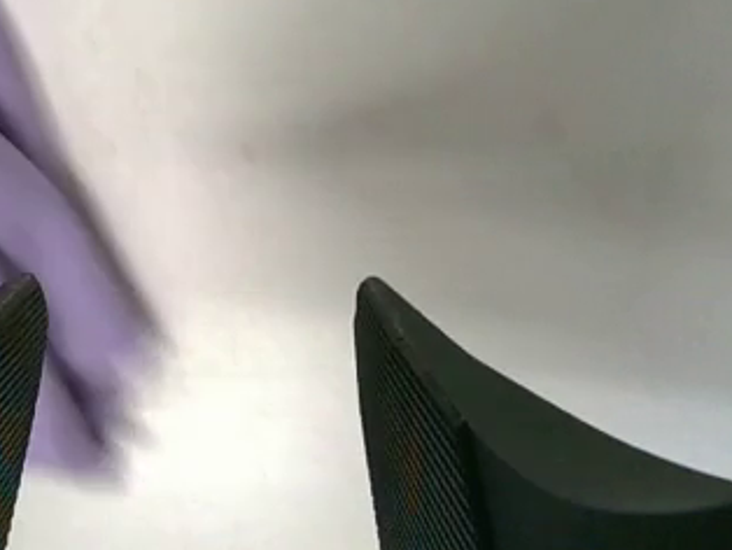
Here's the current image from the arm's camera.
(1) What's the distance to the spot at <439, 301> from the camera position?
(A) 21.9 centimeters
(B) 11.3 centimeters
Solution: (A)
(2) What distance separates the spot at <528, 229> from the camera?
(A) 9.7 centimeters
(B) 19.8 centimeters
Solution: (B)
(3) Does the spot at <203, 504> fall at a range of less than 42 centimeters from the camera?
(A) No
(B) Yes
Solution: (B)
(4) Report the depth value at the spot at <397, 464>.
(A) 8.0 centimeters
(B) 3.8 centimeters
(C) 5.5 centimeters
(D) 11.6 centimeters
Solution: (D)
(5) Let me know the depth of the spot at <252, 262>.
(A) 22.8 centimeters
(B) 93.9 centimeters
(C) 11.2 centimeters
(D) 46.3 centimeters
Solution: (A)
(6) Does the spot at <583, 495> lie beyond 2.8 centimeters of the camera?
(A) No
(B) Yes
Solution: (B)
